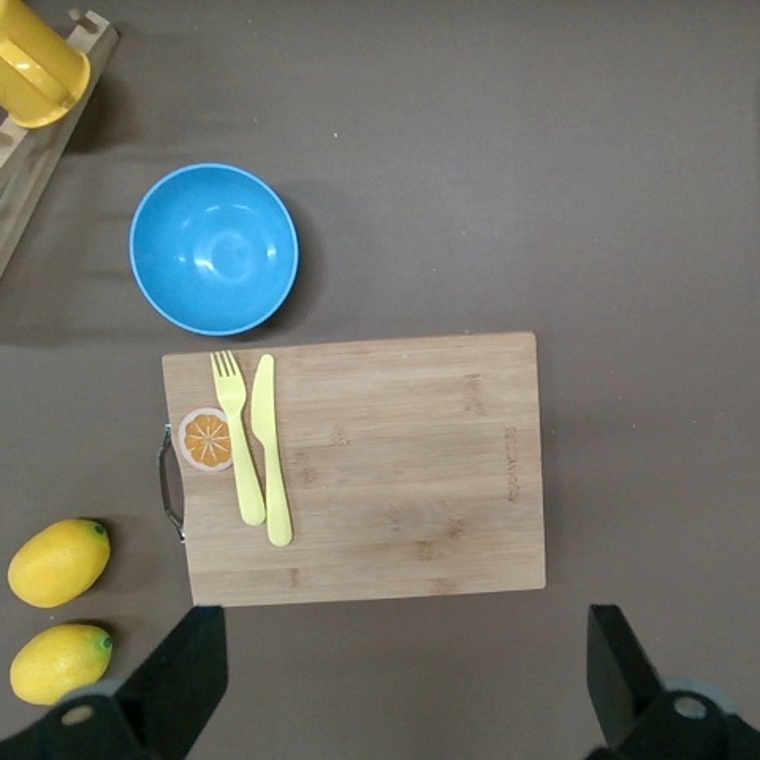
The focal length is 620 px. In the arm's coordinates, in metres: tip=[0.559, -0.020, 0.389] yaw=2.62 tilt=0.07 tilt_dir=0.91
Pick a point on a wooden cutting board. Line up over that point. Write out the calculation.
Wooden cutting board: pixel (412, 436)
Spot straight below the gripper: (439, 387)
Error right in the picture ≈ -0.025 m
Error up in the picture ≈ -0.043 m
Picture right, in the arm's axes = (cos(yaw), sin(yaw)) = (cos(2.62), sin(2.62)) = (-0.867, 0.498)
Picture up, in the arm's axes = (-sin(yaw), cos(yaw)) = (-0.498, -0.867)
Move = error right × picture right + error up × picture up = -0.025 × (-0.867, 0.498) + (-0.043) × (-0.498, -0.867) = (0.043, 0.025) m
New position = tip + move = (0.559, -0.020) + (0.043, 0.025) = (0.602, 0.005) m
Distance to move = √(0.043² + 0.025²) = 0.050 m
Already lined up (within 0.02 m)? 0.050 ≥ 0.02, so no
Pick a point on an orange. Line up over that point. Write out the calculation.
Orange: pixel (205, 434)
Spot straight below the gripper: (439, 387)
Error right in the picture ≈ -0.208 m
Error up in the picture ≈ -0.037 m
Picture right, in the arm's axes = (cos(yaw), sin(yaw)) = (cos(2.62), sin(2.62)) = (-0.867, 0.498)
Picture up, in the arm's axes = (-sin(yaw), cos(yaw)) = (-0.498, -0.867)
Move = error right × picture right + error up × picture up = -0.208 × (-0.867, 0.498) + (-0.037) × (-0.498, -0.867) = (0.199, -0.072) m
New position = tip + move = (0.559, -0.020) + (0.199, -0.072) = (0.758, -0.092) m
Distance to move = √(0.199² + (-0.072)²) = 0.212 m
Already lined up (within 0.02 m)? 0.212 ≥ 0.02, so no
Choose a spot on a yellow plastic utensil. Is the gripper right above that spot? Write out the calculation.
Yellow plastic utensil: pixel (228, 380)
Spot straight below the gripper: (439, 387)
Error right in the picture ≈ -0.184 m
Error up in the picture ≈ 0.011 m
Picture right, in the arm's axes = (cos(yaw), sin(yaw)) = (cos(2.62), sin(2.62)) = (-0.867, 0.498)
Picture up, in the arm's axes = (-sin(yaw), cos(yaw)) = (-0.498, -0.867)
Move = error right × picture right + error up × picture up = -0.184 × (-0.867, 0.498) + 0.011 × (-0.498, -0.867) = (0.154, -0.101) m
New position = tip + move = (0.559, -0.020) + (0.154, -0.101) = (0.713, -0.121) m
Distance to move = √(0.154² + (-0.101)²) = 0.184 m
Lined up (within 0.02 m)? 0.184 ≥ 0.02, so no
